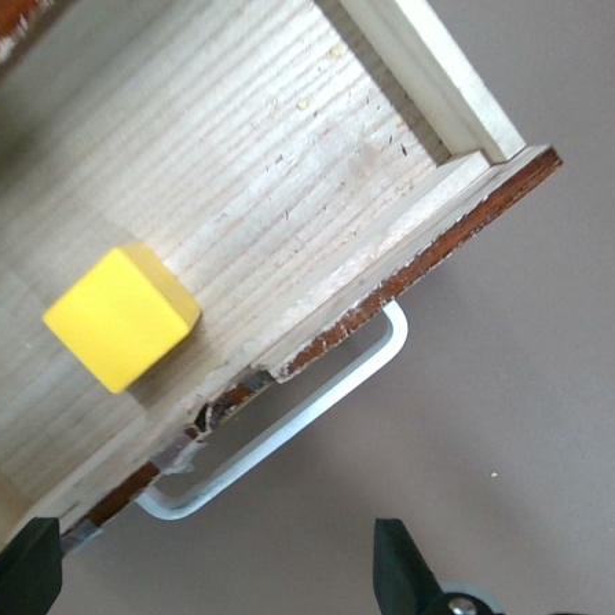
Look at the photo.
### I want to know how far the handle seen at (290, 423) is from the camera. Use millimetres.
Depth: 270 mm.

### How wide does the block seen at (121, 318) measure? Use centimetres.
About 6.1 cm.

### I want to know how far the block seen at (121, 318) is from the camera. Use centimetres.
That's 23.7 cm.

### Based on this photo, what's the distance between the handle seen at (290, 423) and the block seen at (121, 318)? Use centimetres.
The distance is about 9.9 cm.

